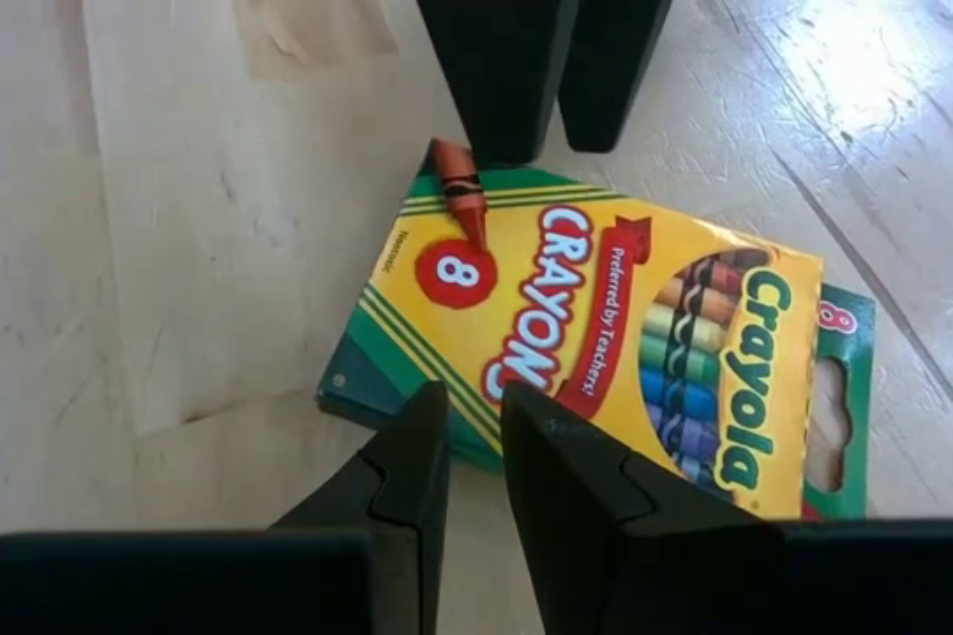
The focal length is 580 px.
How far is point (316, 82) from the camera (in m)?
0.166
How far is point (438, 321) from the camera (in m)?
0.123
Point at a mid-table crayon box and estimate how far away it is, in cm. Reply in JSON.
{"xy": [627, 306], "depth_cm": 12.5}
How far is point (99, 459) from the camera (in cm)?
12.0
